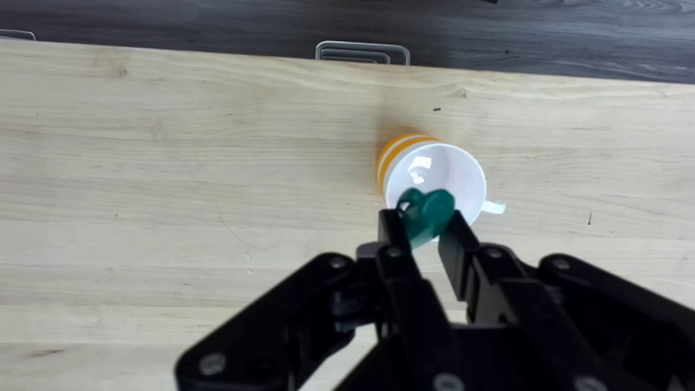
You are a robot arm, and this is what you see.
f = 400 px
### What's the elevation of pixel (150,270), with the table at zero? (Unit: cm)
0cm

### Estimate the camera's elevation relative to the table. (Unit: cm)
35cm

